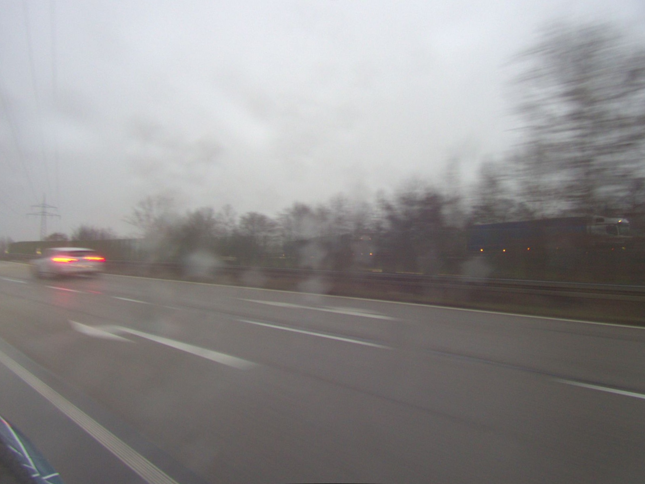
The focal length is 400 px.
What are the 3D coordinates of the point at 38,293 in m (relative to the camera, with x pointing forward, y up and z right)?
(13.71, -1.68, -9.41)

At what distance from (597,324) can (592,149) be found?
6.98 metres

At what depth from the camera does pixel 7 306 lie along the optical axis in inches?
415

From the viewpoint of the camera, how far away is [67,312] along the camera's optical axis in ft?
31.5

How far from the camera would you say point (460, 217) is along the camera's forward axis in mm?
25943

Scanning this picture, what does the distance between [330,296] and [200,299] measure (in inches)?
144

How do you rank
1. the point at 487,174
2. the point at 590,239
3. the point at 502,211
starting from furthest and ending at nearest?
the point at 487,174
the point at 502,211
the point at 590,239

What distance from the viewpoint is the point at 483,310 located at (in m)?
9.08

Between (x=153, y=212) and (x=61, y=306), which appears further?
(x=153, y=212)

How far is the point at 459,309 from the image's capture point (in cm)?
891

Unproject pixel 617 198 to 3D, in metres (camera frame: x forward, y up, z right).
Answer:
(13.17, 1.41, 9.94)

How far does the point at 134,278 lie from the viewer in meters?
19.5

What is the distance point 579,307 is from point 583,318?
135 centimetres

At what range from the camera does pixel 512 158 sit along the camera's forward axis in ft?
74.2

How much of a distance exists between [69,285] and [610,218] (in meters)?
19.8

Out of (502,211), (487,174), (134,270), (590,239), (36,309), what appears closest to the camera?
(36,309)

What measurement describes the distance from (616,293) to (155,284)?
15270 mm

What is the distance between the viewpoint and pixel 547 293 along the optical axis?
345 inches

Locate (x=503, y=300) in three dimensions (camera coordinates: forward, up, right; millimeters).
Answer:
(9723, -1396, 4444)

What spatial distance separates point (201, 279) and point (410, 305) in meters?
11.3

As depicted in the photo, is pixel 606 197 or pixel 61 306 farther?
pixel 606 197

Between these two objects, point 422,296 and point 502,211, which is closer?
point 422,296

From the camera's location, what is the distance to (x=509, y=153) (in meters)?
22.8
